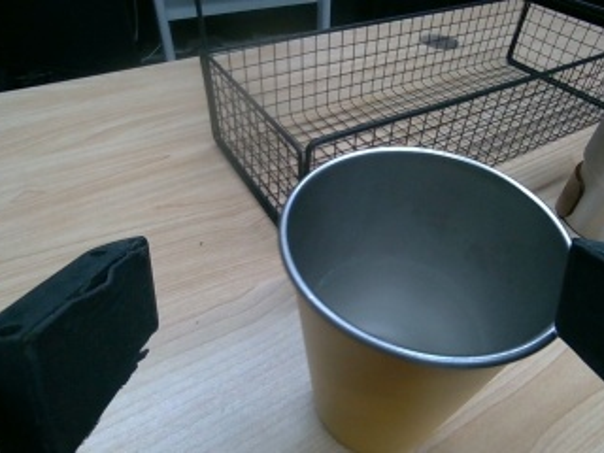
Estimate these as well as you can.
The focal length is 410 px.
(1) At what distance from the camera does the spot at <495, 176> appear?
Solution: About 140 mm.
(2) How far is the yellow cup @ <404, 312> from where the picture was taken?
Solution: About 182 mm.
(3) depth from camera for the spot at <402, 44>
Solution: About 509 mm.
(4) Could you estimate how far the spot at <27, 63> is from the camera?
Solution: About 1576 mm.
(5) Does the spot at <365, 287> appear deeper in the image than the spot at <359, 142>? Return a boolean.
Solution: False
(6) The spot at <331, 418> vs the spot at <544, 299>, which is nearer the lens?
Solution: The spot at <544, 299>.
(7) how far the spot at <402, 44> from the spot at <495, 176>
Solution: About 430 mm.
